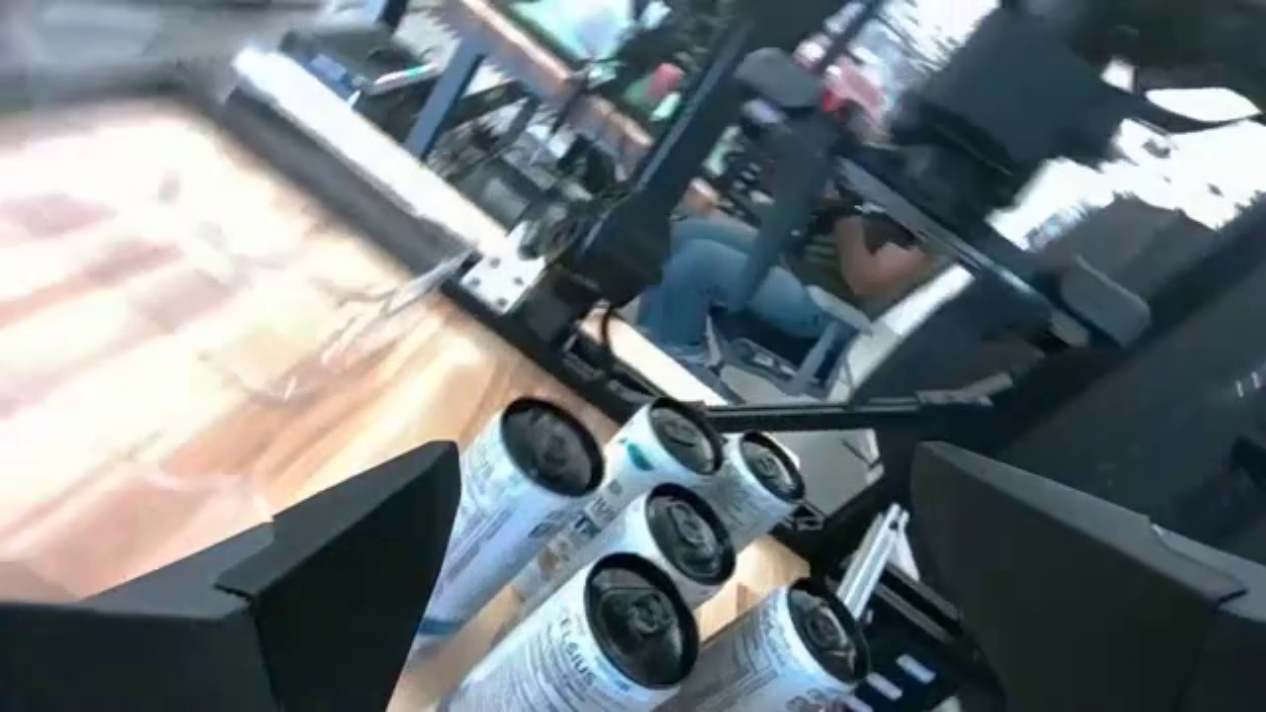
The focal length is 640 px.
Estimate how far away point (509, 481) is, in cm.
26.2
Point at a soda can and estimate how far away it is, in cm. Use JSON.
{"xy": [758, 493], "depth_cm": 37.7}
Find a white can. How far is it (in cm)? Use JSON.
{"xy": [535, 455], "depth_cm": 27.2}
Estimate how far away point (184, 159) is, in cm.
48.6
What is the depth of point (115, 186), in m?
0.426
